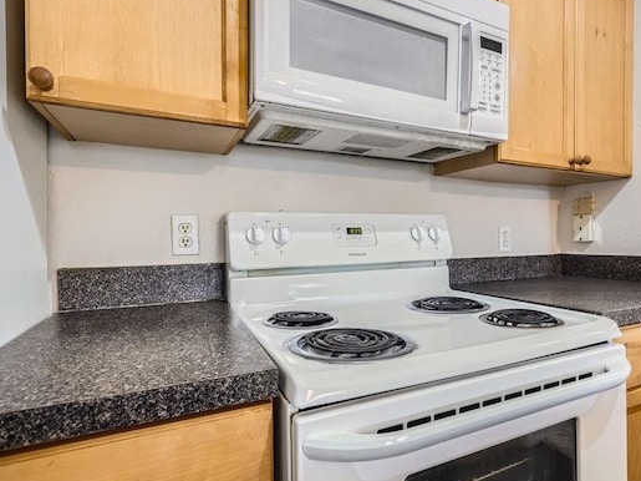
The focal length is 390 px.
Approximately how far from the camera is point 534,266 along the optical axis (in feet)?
5.56

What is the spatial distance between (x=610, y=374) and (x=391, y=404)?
0.53 meters

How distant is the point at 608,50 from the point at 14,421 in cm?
200

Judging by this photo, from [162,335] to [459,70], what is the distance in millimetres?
1033

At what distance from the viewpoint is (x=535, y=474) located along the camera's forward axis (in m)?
0.79

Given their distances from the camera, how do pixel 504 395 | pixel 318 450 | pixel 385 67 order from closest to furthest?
pixel 318 450 < pixel 504 395 < pixel 385 67

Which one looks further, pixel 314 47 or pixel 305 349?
pixel 314 47

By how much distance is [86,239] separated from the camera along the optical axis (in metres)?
1.06

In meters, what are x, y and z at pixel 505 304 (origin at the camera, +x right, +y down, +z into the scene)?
(0.55, 0.19, 1.13)

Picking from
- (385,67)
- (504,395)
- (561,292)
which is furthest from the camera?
(561,292)

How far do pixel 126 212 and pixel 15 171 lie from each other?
312 mm

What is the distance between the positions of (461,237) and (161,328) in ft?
3.79

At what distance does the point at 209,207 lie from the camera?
3.89 feet

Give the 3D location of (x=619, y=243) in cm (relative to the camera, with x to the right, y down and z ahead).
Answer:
(124, 1, 156)

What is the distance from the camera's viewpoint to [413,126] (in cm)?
106

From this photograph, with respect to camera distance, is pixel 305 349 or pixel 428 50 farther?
pixel 428 50

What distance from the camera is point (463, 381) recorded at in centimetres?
66

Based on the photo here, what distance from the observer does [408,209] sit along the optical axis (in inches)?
57.8

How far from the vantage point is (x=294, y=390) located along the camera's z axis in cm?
57

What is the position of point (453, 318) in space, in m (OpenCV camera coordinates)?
(0.34, 0.20, 0.99)

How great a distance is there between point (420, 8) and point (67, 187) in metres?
1.04

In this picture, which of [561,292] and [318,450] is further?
[561,292]

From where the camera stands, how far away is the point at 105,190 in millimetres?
1082
